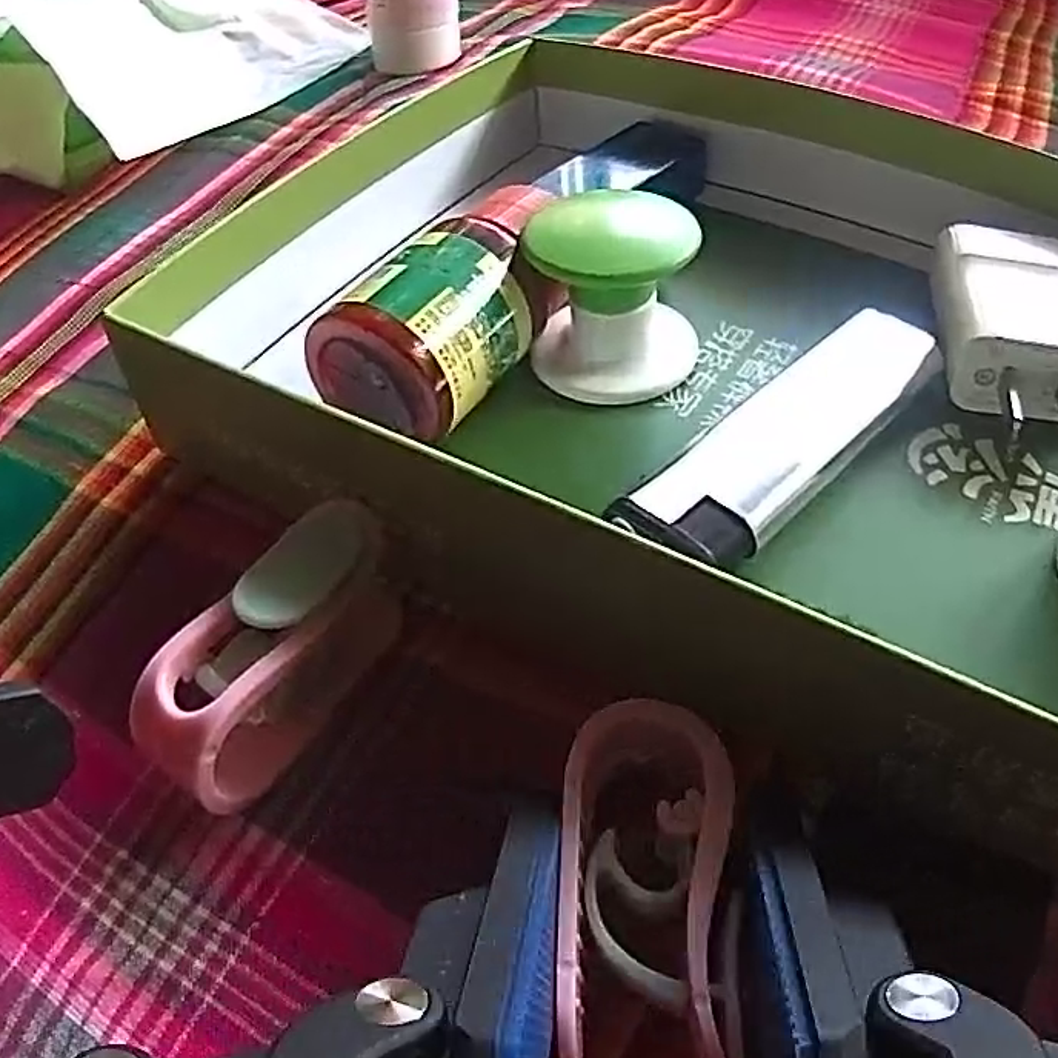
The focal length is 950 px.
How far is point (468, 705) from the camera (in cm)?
14.4
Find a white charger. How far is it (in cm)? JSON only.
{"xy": [1020, 323], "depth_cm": 16.7}
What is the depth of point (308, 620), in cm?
13.0
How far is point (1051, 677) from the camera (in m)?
0.14
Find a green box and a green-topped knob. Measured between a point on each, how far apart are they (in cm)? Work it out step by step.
Green box: pixel (900, 698), depth ≈ 11.0 cm
Green-topped knob: pixel (611, 246), depth ≈ 16.3 cm
Difference in the image plane ≈ 8.2 cm
Depth difference = 16.3 − 11.0 = 5.3 cm
Straight-line distance = √(difference in the image plane² + depth difference²) = √(8.2² + 5.3²) = 9.8 cm
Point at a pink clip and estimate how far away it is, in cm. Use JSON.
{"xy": [226, 740], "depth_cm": 12.5}
